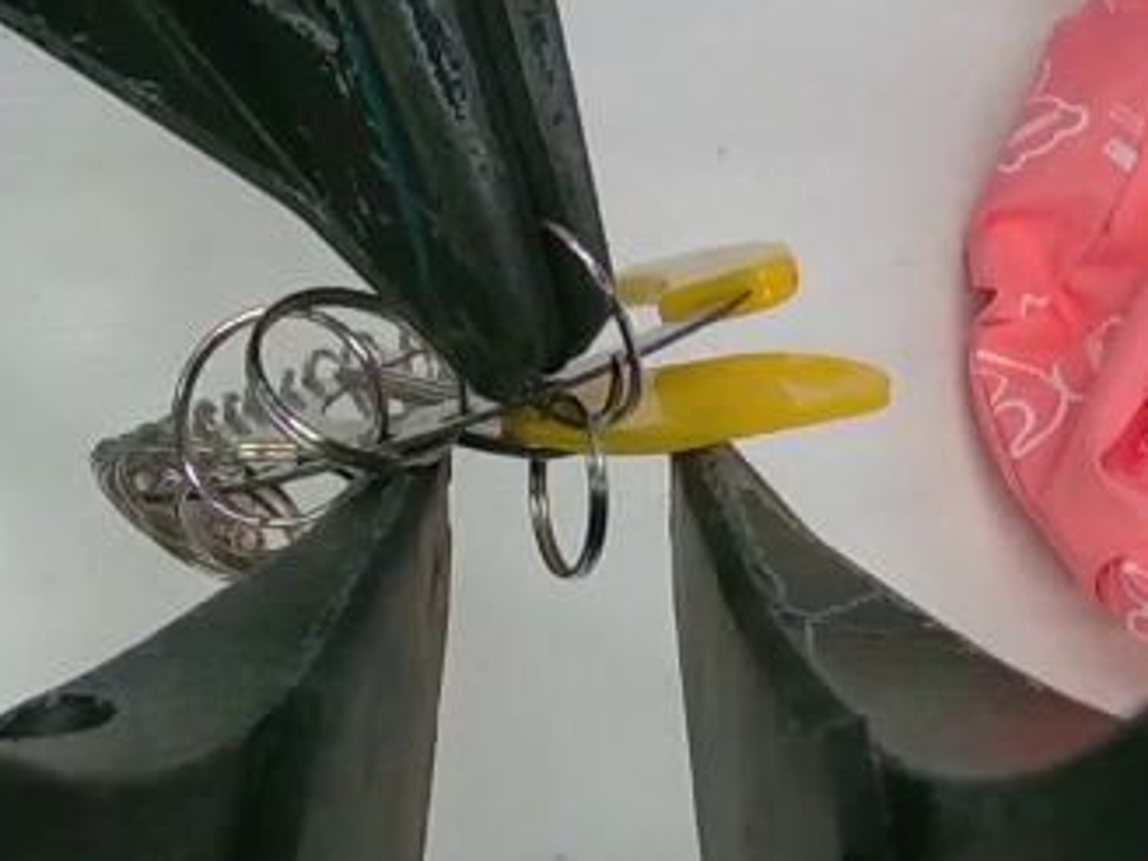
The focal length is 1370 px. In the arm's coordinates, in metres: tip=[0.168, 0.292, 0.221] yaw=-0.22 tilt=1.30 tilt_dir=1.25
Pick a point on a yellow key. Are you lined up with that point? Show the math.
Yellow key: pixel (712, 400)
Where the gripper would land if lowered vertically: (273, 677)
Gap right in the image ≈ 0.011 m
Gap up in the image ≈ 0.002 m
Image right, in the arm's axes = (cos(yaw), sin(yaw)) = (cos(-0.22), sin(-0.22)) = (0.976, -0.218)
Image up, in the arm's axes = (-sin(yaw), cos(yaw)) = (0.218, 0.976)
Move = gap right × image right + gap up × image up = 0.011 × (0.976, -0.218) + 0.002 × (0.218, 0.976) = (0.011, 0.000) m
New position = tip + move = (0.168, 0.292) + (0.011, 0.000) = (0.179, 0.292) m
Distance to move = √(0.011² + 0.000²) = 0.011 m
Lined up (within 0.02 m)? 0.011 < 0.02, so yes
